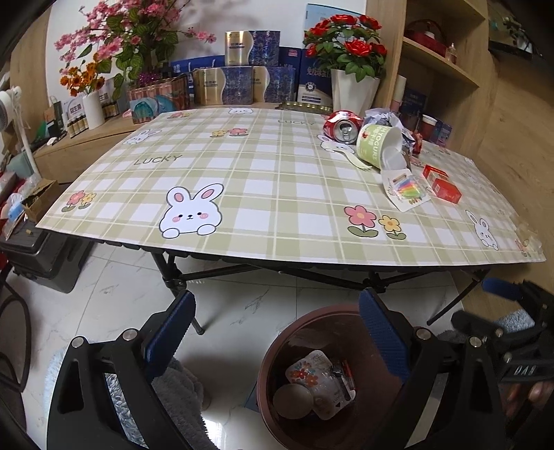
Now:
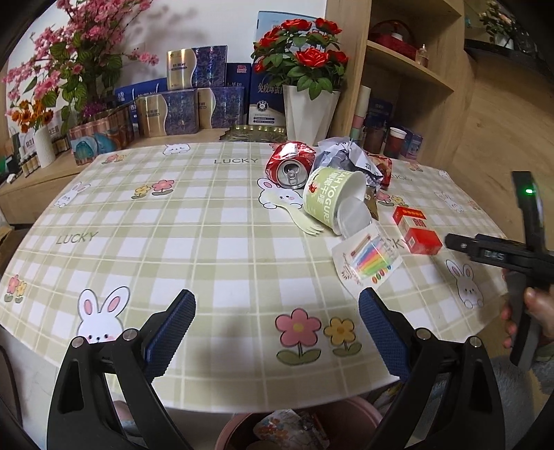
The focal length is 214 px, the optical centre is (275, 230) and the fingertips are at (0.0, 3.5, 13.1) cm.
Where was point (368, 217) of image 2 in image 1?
[404, 164]
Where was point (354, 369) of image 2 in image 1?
[403, 248]
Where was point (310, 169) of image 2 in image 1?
[360, 129]
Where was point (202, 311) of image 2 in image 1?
[288, 198]
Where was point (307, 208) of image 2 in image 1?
[360, 151]
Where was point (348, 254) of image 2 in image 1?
[391, 180]
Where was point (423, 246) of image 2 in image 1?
[446, 191]
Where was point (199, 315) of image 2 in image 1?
[287, 200]
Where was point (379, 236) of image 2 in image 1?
[412, 176]
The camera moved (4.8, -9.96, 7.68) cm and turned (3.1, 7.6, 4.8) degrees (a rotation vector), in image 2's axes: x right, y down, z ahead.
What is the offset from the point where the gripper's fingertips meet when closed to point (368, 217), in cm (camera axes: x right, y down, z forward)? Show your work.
Same point in image 1: (404, 164)
Lens distortion: too large to triangulate
Estimated depth ~ 27.5 cm
Right of the camera ~ 12.8 cm
Down from the camera ~ -1.7 cm
From the fingertips = (right, down, depth) - fingertips = (12.8, -1.7, 27.5) - (0.0, 3.5, 13.1) = (12.8, -5.2, 14.4) cm
Between the fingers? no
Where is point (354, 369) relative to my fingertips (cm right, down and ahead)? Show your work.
Same point in image 1: (403, 248)
Lens distortion: too large to triangulate
Estimated depth ~ 14.8 cm
Right of the camera ~ 6.9 cm
Down from the camera ~ 12.2 cm
From the fingertips = (right, down, depth) - fingertips = (6.9, 12.2, 14.8) - (0.0, 3.5, 13.1) = (6.9, 8.7, 1.7) cm
Between the fingers? no
